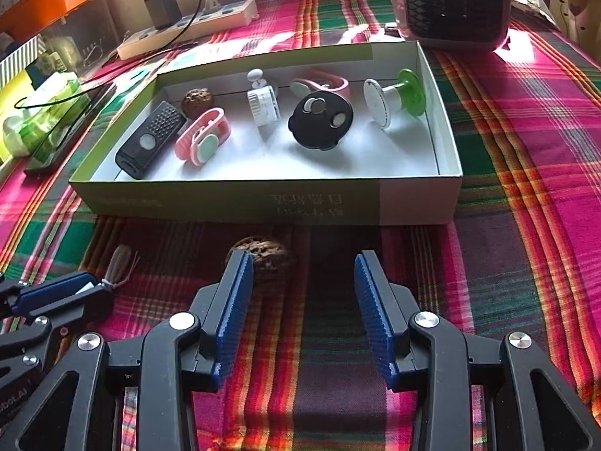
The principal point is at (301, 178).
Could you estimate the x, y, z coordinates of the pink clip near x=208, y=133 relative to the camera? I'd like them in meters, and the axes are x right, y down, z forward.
(-0.066, -0.032, 0.223)

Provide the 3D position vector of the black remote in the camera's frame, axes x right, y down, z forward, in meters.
(-0.109, -0.041, 0.235)

